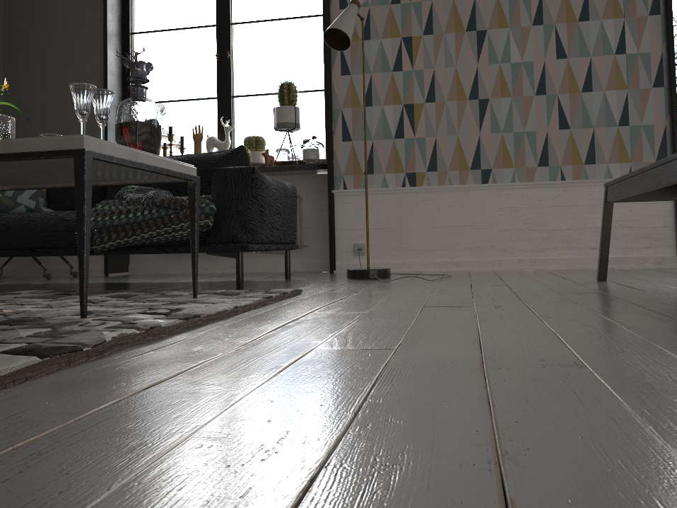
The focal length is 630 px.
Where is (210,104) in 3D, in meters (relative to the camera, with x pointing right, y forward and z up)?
(-7.75, 37.49, 9.08)

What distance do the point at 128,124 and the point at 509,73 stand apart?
2.95 metres

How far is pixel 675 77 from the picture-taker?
402cm

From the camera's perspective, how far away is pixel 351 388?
34.4 inches

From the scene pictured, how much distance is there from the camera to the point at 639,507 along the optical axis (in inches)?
18.4

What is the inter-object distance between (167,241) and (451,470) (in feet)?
8.48

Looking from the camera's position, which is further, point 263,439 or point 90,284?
point 90,284

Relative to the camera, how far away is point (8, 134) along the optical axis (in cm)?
220

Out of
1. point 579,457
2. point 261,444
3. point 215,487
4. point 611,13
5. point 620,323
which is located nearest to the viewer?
point 215,487

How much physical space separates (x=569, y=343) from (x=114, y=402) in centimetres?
82

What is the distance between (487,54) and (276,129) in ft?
5.26

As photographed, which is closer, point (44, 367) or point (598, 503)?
point (598, 503)

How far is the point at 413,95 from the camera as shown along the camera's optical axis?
4396mm

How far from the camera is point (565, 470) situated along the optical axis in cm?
55

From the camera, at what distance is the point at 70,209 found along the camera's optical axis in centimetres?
369

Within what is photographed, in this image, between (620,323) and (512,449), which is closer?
(512,449)

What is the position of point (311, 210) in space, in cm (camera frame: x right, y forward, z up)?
(-21, 485, 34)

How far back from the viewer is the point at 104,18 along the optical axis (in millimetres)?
4829

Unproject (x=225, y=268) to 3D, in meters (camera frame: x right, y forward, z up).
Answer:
(-0.89, 4.98, -0.11)

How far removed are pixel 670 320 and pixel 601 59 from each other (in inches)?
125

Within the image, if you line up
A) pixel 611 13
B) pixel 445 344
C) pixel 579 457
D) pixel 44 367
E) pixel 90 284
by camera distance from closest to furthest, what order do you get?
pixel 579 457
pixel 44 367
pixel 445 344
pixel 90 284
pixel 611 13

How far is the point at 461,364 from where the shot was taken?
3.41 ft

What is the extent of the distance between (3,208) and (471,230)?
9.55ft
